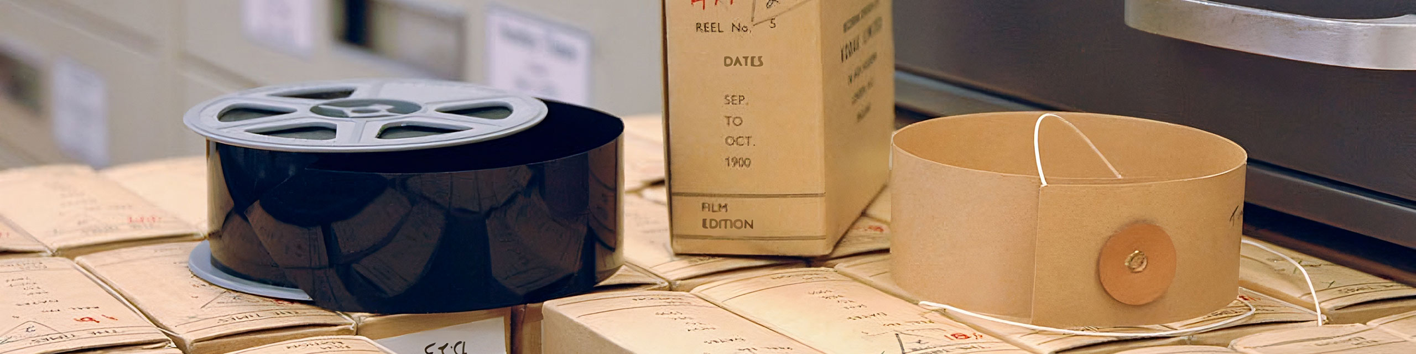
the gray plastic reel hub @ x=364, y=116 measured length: 9 centimeters
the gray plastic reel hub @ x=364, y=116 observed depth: 46 centimeters
